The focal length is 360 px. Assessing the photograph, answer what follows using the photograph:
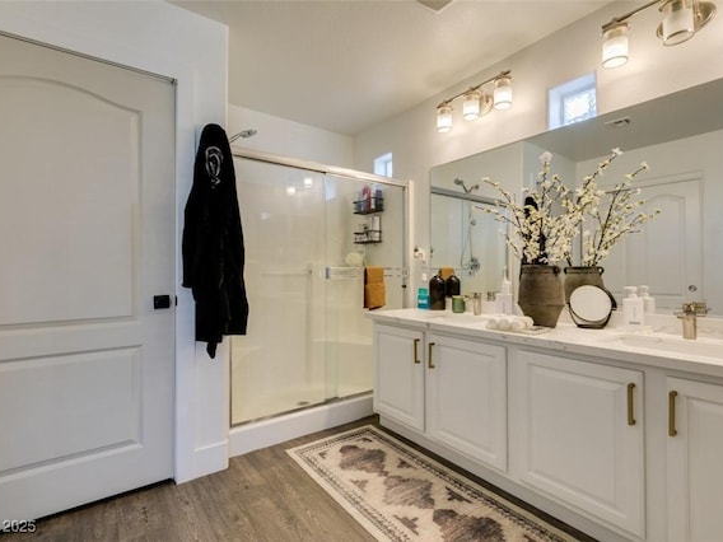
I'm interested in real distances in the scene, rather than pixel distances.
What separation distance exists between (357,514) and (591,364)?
122 cm

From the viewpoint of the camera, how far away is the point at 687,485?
116cm

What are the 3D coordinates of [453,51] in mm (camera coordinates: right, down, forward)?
(592, -1401, 2277)

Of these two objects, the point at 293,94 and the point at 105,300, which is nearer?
the point at 105,300

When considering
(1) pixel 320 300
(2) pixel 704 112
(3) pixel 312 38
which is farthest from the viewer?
(1) pixel 320 300

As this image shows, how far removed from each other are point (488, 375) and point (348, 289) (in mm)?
1438

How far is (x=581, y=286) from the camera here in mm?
1829

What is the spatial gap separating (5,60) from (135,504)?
2.07 m

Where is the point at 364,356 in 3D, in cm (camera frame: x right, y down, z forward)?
(3, 72, 301)

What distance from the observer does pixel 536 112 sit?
216cm

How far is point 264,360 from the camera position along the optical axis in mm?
2633

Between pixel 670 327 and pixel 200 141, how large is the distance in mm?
2515

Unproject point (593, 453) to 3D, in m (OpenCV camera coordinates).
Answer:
(0.91, 0.72, 1.38)

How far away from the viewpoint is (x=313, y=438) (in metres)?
2.44

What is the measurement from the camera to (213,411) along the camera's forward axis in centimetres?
203

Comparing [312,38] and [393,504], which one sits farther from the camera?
[312,38]

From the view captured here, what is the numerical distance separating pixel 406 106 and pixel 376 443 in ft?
8.66

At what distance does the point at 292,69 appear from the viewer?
2.56 m

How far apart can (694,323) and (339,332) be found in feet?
7.16

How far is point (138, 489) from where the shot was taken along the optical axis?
1.86m

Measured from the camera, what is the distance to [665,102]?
1.67 m

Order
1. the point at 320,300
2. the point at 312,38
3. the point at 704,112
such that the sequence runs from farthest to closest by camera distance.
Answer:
the point at 320,300, the point at 312,38, the point at 704,112
